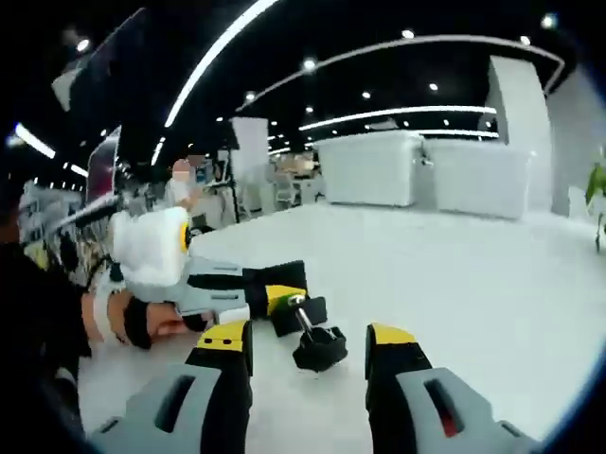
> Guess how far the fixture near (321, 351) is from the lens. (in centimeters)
Roughly 10.2 centimeters
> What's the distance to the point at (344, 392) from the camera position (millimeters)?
Roughly 105 millimeters
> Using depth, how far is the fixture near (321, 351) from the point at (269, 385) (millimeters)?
Roughly 63 millimeters
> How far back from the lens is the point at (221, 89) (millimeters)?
Roughly 2846 millimeters
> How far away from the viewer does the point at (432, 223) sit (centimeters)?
Roughly 46.7 centimeters
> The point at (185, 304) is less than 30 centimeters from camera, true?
Yes
